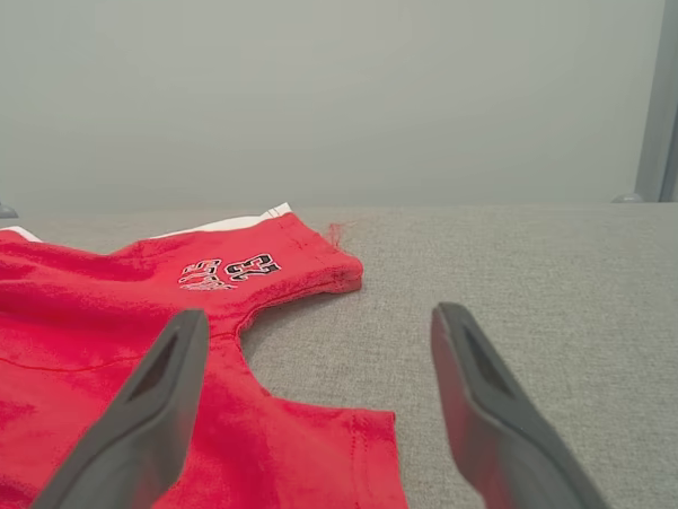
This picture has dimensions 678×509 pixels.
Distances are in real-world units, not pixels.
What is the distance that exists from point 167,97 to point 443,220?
0.478 meters

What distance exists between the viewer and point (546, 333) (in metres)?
0.276

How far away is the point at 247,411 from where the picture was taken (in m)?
0.212

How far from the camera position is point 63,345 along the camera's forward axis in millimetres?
282

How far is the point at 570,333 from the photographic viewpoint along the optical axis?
0.902 ft

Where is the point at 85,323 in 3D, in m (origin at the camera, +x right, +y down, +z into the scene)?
(-0.135, 0.037, 0.286)

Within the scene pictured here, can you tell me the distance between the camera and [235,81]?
705 millimetres

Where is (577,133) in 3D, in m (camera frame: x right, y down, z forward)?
(0.275, -0.140, 0.662)

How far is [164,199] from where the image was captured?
805mm

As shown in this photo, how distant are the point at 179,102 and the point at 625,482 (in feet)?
2.231

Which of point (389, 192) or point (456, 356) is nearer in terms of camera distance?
point (456, 356)

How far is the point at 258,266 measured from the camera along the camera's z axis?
354 mm

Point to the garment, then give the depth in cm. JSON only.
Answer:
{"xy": [63, 366], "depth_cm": 26.6}

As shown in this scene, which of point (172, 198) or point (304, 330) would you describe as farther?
point (172, 198)

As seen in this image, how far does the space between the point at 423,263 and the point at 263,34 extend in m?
0.443

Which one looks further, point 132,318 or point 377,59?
point 377,59

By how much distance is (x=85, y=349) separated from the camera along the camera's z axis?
10.98 inches

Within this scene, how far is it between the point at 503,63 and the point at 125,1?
0.460 m
